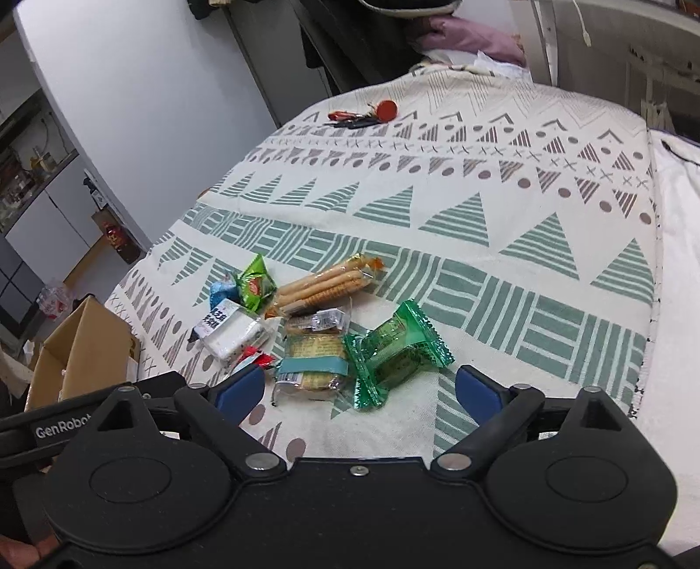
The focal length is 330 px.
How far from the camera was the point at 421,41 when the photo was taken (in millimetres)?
647

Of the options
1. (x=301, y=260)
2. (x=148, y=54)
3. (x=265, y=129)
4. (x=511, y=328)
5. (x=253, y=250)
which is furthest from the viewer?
(x=265, y=129)

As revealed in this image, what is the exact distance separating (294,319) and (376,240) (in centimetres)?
11.6

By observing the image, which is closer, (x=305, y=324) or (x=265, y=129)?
(x=305, y=324)

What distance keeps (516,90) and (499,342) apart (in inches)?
18.74

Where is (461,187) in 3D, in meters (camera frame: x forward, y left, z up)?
(0.331, -0.110, 0.110)

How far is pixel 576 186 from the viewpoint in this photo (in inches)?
10.92

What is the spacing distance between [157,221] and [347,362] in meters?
1.471

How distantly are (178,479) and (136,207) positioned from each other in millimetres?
1550

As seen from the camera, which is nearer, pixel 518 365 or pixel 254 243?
pixel 518 365

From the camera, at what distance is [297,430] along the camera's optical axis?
0.210 m

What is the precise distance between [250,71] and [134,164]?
0.773m

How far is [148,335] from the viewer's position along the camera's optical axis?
1.188 feet

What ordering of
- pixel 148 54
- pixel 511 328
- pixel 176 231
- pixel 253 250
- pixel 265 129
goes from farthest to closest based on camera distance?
1. pixel 265 129
2. pixel 148 54
3. pixel 176 231
4. pixel 253 250
5. pixel 511 328

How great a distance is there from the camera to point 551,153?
325 mm

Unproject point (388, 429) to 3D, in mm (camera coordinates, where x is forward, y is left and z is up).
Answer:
(194, -18, -89)

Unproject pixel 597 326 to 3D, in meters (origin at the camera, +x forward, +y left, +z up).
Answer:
(0.191, -0.173, -0.027)

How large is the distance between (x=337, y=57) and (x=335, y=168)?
0.456 m

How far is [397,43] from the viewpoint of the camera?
0.709 meters

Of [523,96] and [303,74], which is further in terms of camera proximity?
[303,74]

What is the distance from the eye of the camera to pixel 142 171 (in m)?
1.153

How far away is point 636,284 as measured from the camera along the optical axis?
0.635ft

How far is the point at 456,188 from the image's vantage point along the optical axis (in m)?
0.332
